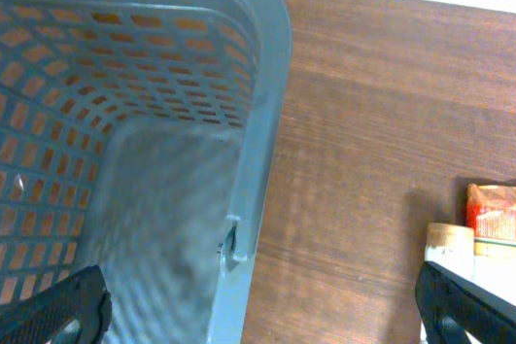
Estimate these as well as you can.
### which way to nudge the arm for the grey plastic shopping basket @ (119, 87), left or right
Confirmed: left.

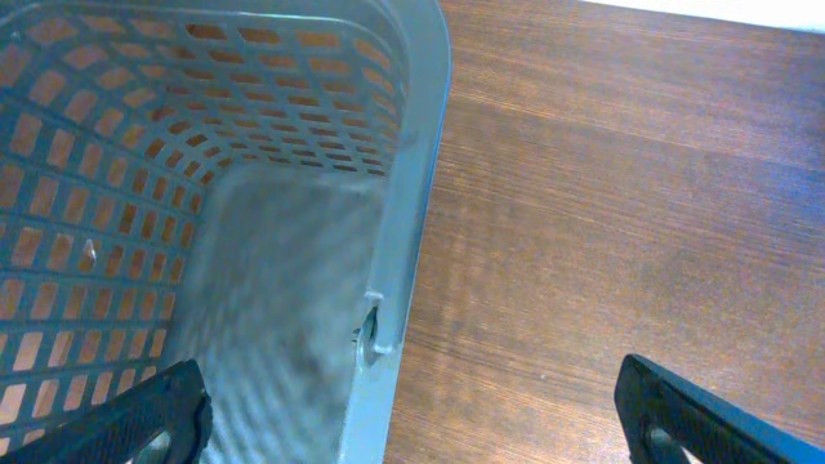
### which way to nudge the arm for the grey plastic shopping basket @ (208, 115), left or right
Confirmed: left.

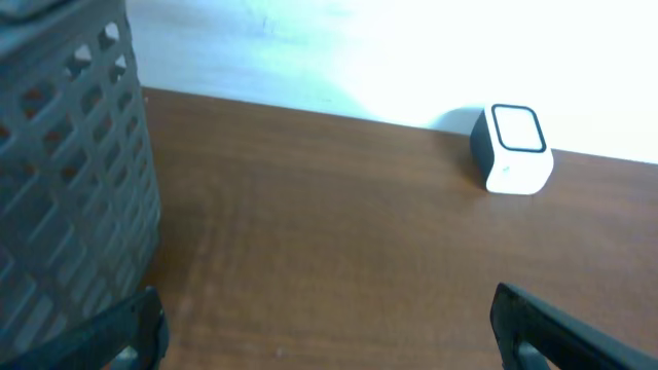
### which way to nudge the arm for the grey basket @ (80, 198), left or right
Confirmed: left.

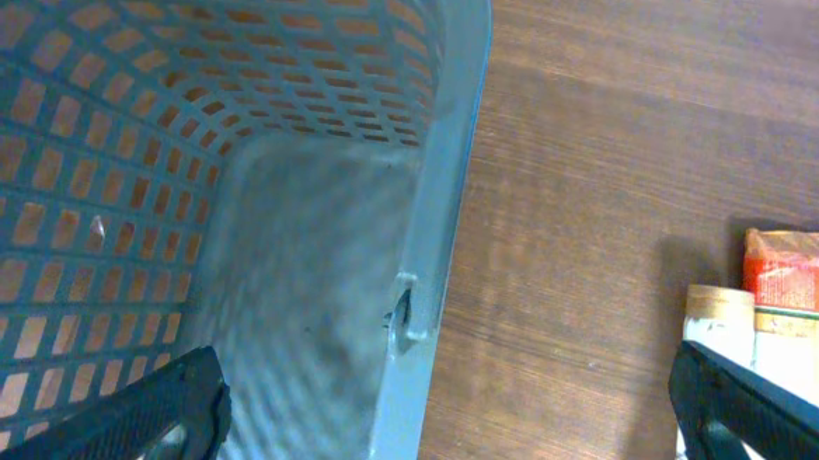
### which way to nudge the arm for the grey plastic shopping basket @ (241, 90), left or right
Confirmed: left.

